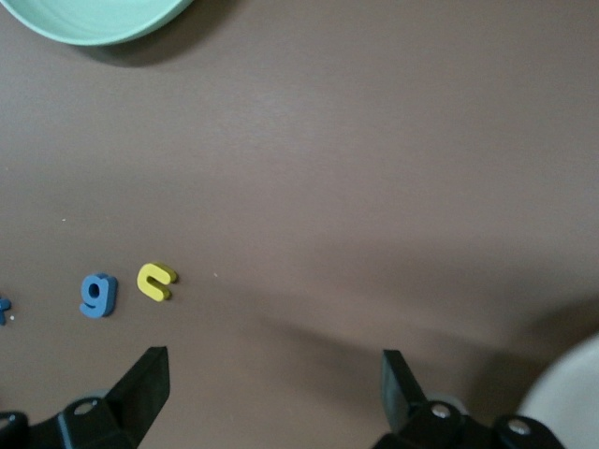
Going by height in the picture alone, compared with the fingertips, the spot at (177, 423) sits lower.
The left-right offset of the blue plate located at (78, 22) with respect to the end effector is 0.142 metres to the left.
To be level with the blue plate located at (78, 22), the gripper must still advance 0.106 metres.
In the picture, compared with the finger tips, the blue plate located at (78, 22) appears higher.
